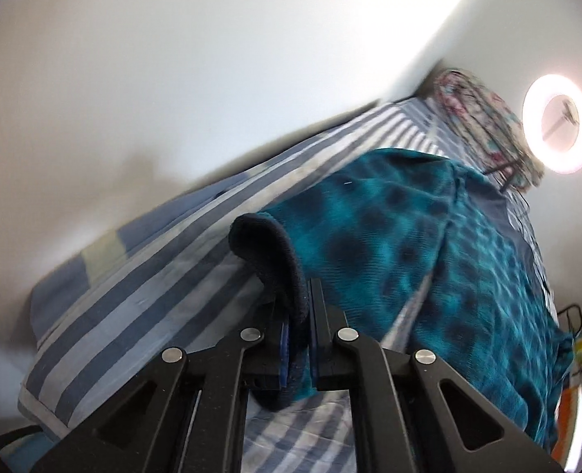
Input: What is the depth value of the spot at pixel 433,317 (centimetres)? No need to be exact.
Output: 20 centimetres
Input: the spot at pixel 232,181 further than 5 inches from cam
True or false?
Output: true
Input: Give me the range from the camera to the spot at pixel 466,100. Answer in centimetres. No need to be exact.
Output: 81 centimetres
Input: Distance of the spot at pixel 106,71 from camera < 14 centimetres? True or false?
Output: true
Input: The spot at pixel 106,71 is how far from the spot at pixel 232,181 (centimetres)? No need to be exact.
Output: 14 centimetres
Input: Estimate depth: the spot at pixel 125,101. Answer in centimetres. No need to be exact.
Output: 9 centimetres
